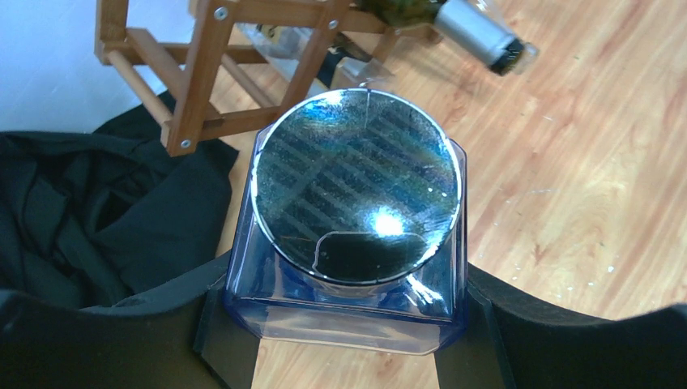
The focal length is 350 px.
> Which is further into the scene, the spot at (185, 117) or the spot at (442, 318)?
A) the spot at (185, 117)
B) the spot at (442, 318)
A)
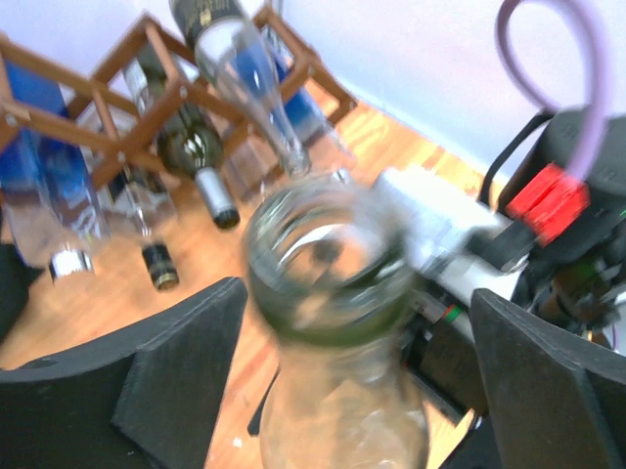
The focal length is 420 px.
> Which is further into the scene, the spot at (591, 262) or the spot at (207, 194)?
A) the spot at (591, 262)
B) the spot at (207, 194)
B)
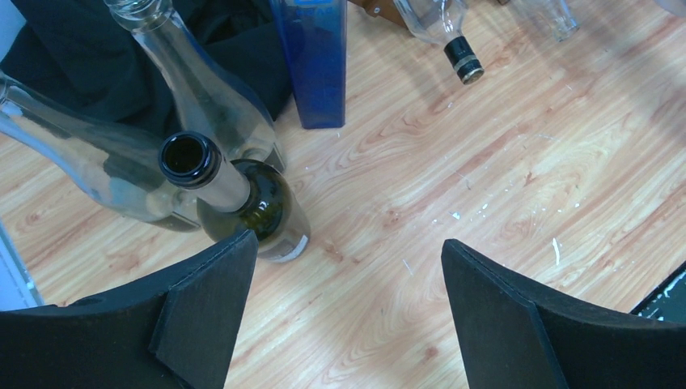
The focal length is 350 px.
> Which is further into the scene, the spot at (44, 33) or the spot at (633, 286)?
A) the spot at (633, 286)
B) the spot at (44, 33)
A)
